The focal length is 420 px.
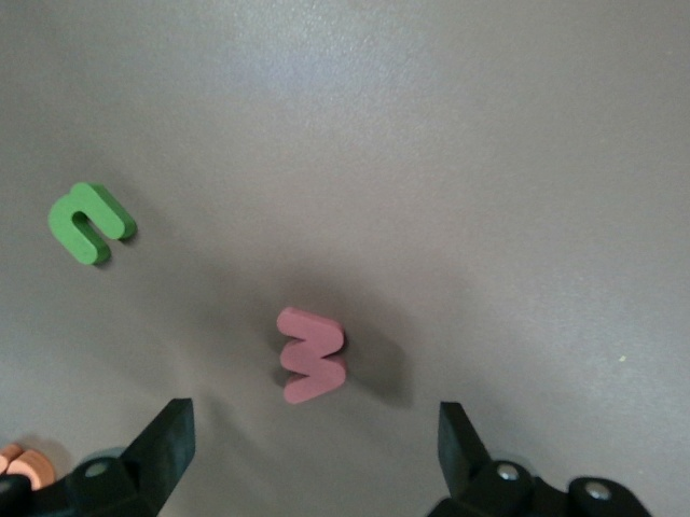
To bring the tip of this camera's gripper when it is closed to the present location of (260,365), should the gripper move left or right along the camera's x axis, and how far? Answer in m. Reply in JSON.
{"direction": "left", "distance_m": 0.024}

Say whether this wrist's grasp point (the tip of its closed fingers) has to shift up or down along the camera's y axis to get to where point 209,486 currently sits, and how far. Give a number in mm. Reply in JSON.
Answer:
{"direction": "down", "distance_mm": 35}

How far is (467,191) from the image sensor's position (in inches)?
6.05

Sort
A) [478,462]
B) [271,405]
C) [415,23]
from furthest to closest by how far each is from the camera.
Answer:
[271,405] → [415,23] → [478,462]

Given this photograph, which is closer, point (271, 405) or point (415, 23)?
point (415, 23)

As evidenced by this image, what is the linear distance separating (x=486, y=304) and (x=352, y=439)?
0.252ft

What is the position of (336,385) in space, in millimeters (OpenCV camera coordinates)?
(-4, 48, 159)

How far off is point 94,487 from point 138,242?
3.48 inches

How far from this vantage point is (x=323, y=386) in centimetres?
16.0

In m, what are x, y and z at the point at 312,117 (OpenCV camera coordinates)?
(-0.013, -0.052, 0.151)

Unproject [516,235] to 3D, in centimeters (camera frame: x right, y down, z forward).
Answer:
(6.3, -0.9, 15.6)

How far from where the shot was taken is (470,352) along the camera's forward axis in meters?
0.163

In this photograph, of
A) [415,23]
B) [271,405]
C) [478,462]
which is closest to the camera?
[478,462]

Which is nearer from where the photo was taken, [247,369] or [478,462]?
[478,462]

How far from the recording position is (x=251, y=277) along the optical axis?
0.524 ft

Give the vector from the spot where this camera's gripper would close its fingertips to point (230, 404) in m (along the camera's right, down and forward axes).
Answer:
(-0.037, -0.001, 0.004)

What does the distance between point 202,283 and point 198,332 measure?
0.77 inches

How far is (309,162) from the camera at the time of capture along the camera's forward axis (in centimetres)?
15.3

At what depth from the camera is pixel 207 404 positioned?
0.551 ft

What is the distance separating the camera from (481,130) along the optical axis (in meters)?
0.151

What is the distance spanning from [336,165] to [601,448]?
0.155m

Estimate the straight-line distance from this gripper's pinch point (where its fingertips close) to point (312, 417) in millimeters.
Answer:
7

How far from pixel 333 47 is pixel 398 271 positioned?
0.276 ft

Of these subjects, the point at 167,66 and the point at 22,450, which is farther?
the point at 22,450

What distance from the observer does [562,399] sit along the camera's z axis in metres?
0.165

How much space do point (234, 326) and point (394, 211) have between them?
7.6cm

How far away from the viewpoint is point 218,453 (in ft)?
0.561
